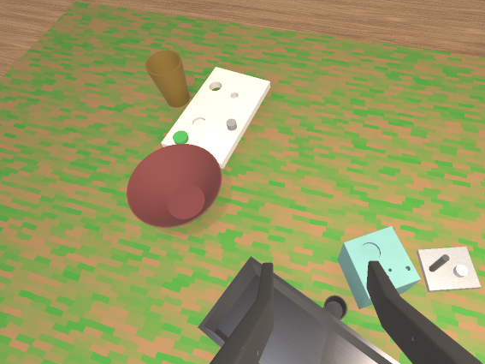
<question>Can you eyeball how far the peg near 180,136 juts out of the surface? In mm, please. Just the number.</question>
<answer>8</answer>
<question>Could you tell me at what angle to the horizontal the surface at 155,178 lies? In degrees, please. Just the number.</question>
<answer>59</answer>
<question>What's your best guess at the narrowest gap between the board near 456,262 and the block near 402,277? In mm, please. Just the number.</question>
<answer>33</answer>
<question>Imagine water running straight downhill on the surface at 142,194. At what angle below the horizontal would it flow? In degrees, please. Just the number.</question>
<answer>60</answer>
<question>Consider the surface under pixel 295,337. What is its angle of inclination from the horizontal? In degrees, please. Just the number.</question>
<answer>0</answer>
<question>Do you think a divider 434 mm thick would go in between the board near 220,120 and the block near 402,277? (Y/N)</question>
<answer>N</answer>
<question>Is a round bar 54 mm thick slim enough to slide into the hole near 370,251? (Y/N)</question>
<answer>N</answer>
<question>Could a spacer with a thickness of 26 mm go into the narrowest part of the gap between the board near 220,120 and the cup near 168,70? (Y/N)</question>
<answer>N</answer>
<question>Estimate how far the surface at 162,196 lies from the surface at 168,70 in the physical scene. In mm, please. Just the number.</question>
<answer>261</answer>
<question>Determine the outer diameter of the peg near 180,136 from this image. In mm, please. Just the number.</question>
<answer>27</answer>
